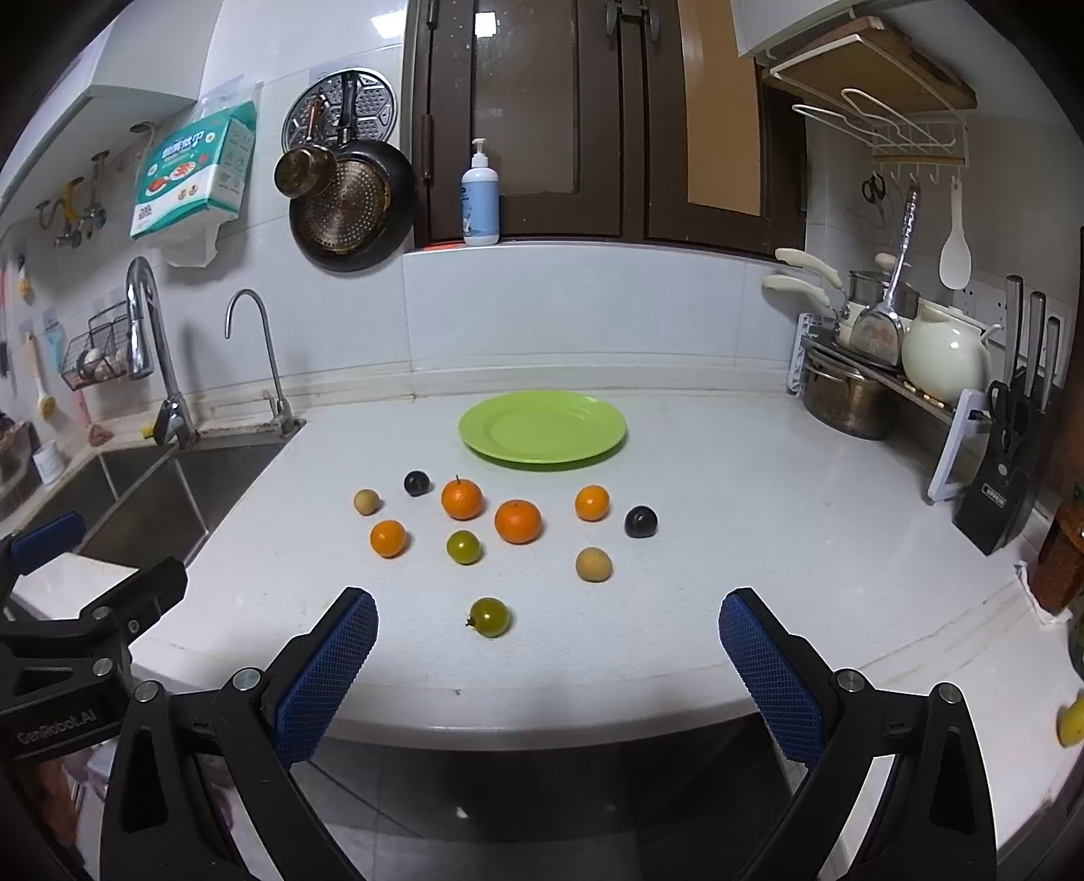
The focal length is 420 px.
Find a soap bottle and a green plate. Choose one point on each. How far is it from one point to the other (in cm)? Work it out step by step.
Soap bottle: at (480, 197), depth ≈ 54.6 cm
Green plate: at (521, 426), depth ≈ 56.6 cm
Offset in the image plane ≈ 37.0 cm
Depth offset = 56.6 - 54.6 = 2.0 cm
Straight-line distance = √(offset in the image plane² + depth offset²) = √(37.0² + 2.0²) = 37.1 cm
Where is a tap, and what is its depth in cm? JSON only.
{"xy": [284, 417], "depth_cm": 58.5}
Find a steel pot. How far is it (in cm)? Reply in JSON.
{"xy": [848, 402], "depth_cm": 55.0}
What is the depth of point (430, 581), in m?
0.325
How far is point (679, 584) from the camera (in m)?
0.320
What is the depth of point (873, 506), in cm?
40.0
